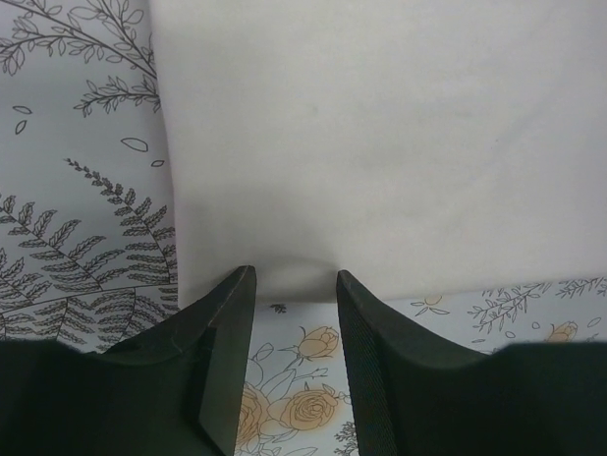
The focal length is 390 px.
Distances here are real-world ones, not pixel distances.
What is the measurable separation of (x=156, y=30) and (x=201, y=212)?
5.8cm

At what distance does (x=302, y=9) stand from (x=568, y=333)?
0.706 ft

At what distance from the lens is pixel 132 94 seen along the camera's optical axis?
12.2 cm

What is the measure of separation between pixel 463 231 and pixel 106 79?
14.2 cm

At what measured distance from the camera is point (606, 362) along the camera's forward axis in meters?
0.034

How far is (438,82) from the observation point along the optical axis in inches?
5.35

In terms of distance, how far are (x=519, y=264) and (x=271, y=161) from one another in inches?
4.66

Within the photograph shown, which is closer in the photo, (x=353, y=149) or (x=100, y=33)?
(x=100, y=33)

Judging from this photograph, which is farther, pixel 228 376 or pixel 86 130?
pixel 86 130

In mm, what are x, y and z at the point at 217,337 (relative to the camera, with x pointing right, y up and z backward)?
(-19, -24, -84)

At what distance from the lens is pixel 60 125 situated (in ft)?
0.394

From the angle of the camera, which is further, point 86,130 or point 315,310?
point 315,310

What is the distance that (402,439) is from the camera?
63 millimetres

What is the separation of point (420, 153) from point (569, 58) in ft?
0.212

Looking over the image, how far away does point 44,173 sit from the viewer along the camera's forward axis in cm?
12.4

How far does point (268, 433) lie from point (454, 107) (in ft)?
0.552

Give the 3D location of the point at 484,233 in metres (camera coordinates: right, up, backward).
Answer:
(0.075, -0.002, -0.161)

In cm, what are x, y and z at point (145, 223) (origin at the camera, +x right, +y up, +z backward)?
(-5.7, 0.2, -13.8)

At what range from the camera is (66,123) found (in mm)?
120

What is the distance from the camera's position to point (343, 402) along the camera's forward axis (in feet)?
0.629

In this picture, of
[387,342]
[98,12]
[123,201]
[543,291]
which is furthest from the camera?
[543,291]

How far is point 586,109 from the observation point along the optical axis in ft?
0.498

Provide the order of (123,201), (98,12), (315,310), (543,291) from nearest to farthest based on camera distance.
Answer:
(98,12), (123,201), (315,310), (543,291)
